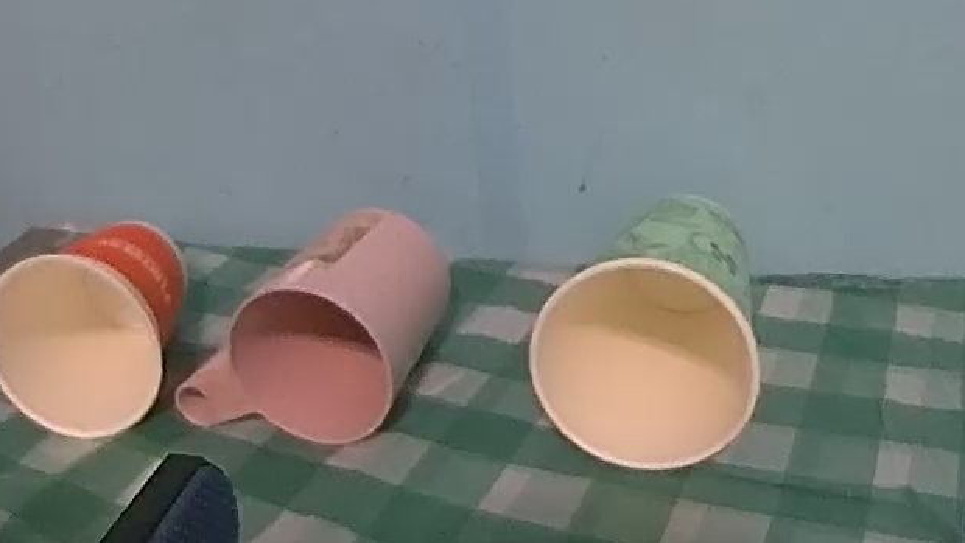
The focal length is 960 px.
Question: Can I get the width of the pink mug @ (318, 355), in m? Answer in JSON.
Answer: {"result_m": 0.073}

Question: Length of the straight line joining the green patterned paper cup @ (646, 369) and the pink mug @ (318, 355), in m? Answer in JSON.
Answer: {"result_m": 0.145}

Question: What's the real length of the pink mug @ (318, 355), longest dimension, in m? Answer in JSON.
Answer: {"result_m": 0.109}

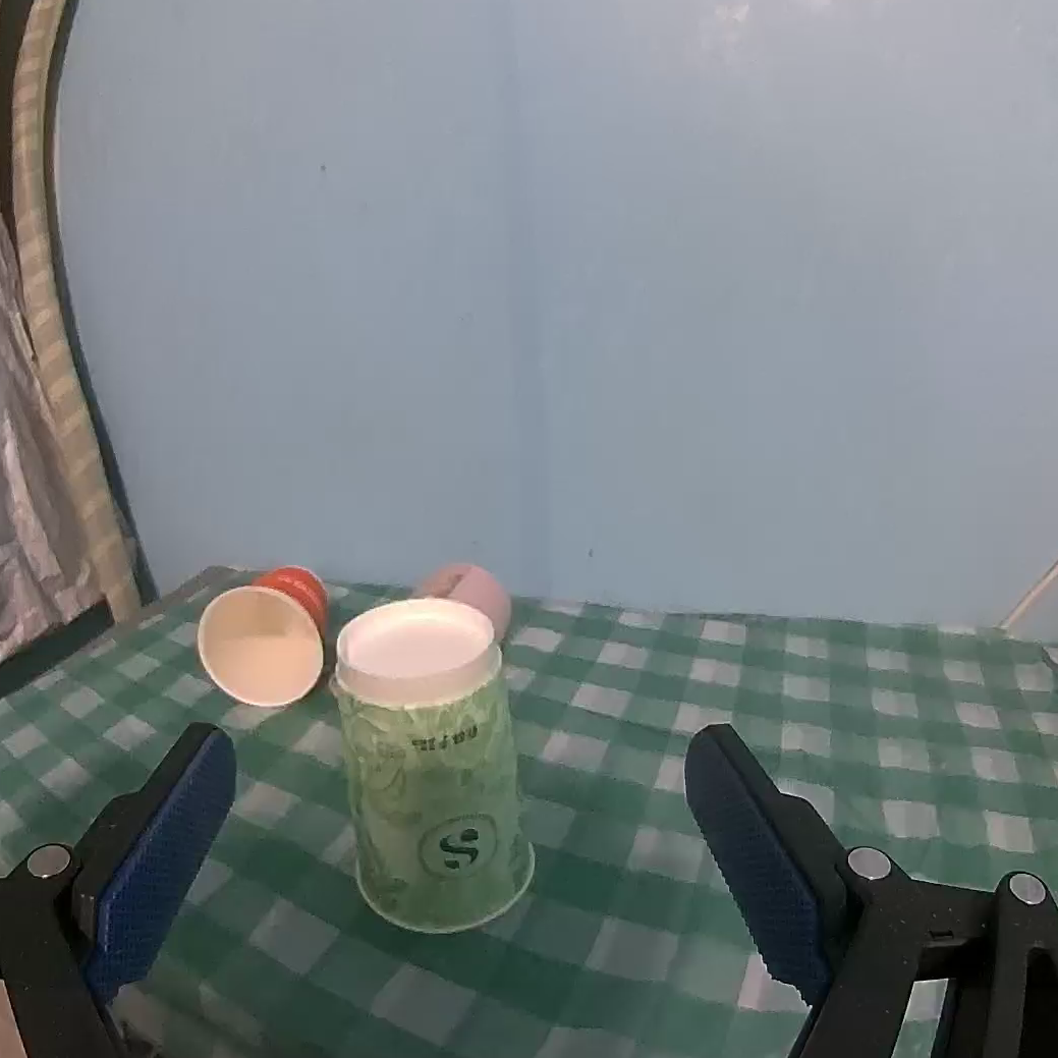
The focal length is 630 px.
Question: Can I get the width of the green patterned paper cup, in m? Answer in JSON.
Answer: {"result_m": 0.065}

